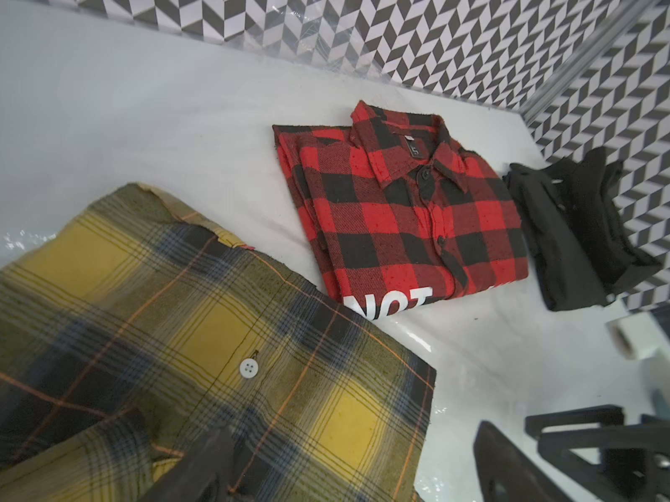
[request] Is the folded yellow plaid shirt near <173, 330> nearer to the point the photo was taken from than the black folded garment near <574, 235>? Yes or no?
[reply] Yes
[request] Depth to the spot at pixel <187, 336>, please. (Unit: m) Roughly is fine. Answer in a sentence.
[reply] I'd estimate 0.18 m.
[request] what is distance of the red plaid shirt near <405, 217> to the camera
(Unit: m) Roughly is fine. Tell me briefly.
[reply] Close to 0.32 m.
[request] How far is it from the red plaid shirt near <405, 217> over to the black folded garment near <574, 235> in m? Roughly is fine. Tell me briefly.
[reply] Looks like 0.31 m.
